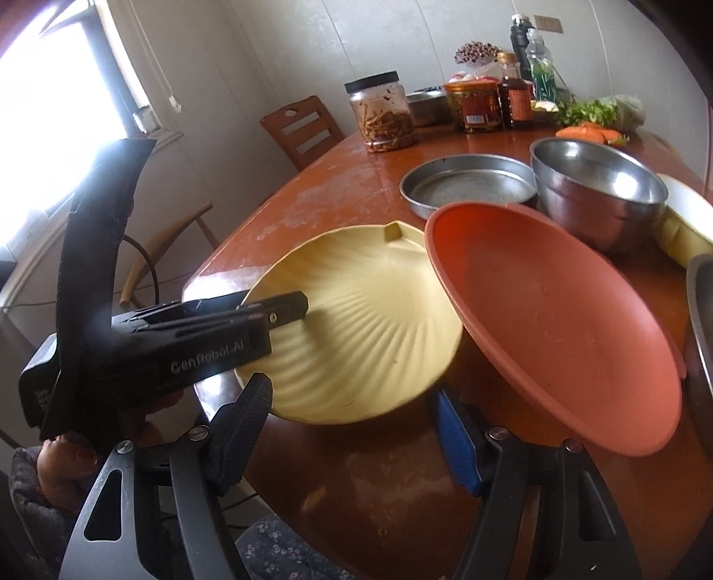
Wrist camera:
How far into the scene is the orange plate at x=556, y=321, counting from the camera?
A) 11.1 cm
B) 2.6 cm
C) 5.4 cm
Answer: A)
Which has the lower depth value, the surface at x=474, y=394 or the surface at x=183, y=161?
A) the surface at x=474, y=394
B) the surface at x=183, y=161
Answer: A)
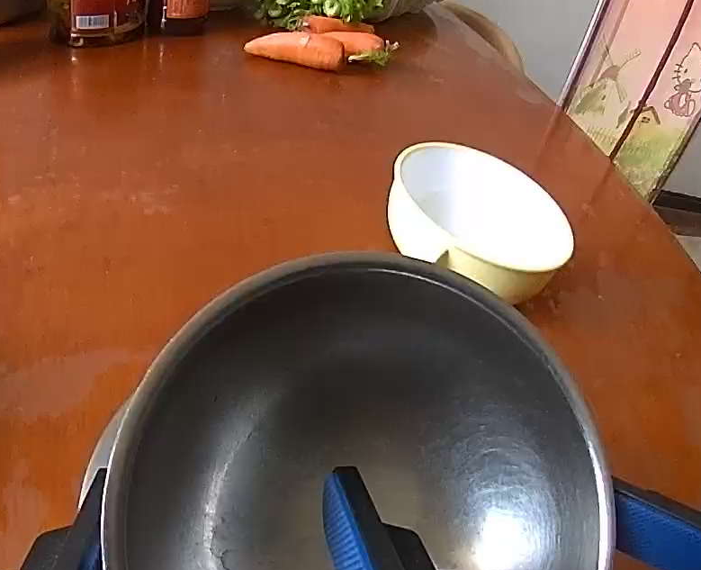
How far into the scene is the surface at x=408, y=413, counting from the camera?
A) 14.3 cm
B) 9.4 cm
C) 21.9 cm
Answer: A)
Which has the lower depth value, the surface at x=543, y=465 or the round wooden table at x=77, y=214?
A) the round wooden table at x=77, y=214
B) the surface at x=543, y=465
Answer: B)
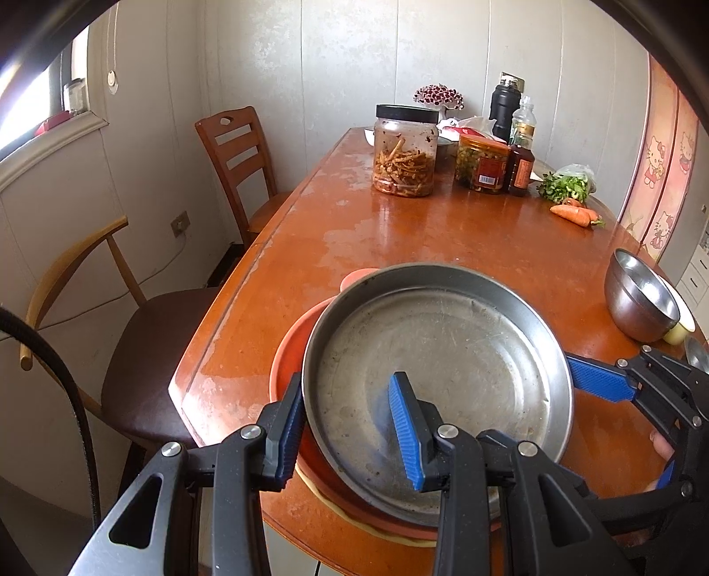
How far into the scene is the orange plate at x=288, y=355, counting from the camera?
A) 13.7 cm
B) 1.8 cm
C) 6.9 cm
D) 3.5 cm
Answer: A)
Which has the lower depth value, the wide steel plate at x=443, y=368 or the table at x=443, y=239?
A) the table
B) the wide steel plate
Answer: B)
